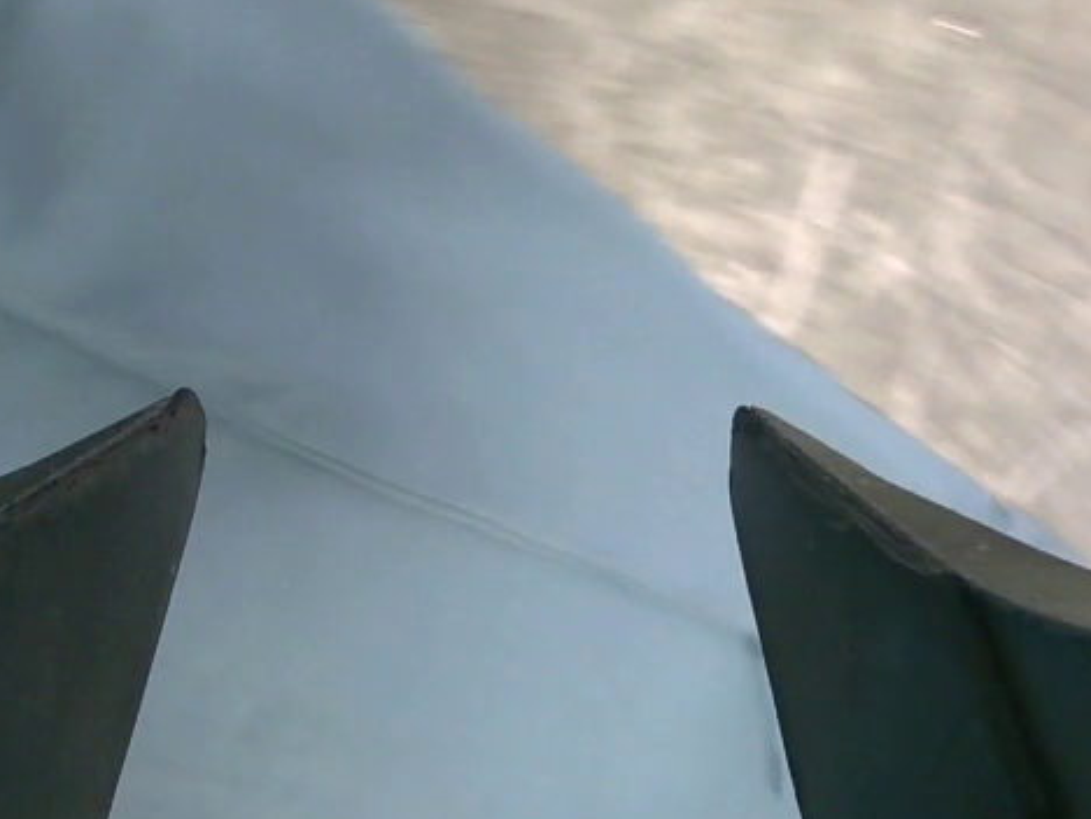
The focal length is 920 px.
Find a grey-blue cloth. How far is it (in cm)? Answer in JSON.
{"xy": [164, 162], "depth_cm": 24.8}
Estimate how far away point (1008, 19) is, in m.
0.430
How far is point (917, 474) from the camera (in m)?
0.485
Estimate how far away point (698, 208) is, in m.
0.356
